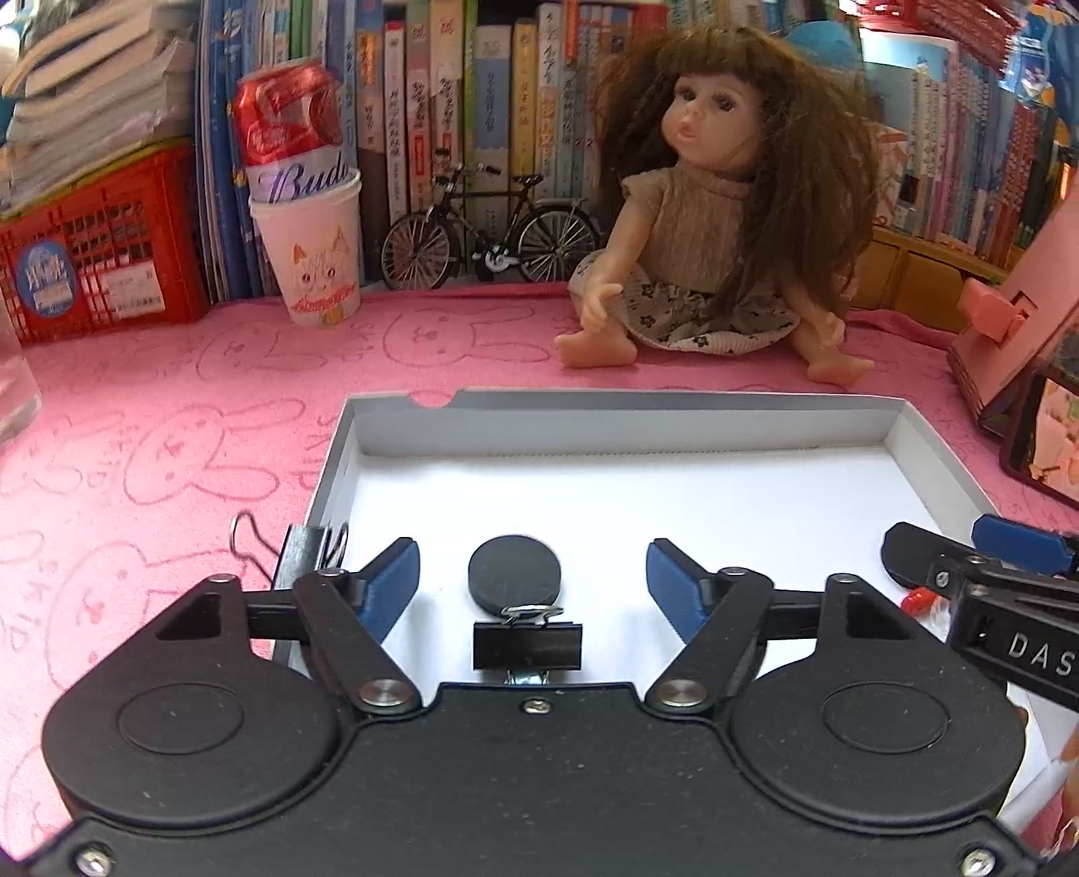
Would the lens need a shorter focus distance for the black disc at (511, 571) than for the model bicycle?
Yes.
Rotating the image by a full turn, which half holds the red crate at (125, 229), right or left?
Left.
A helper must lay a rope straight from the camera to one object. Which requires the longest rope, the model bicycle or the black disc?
The model bicycle.
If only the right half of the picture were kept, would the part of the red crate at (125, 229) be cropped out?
Yes.
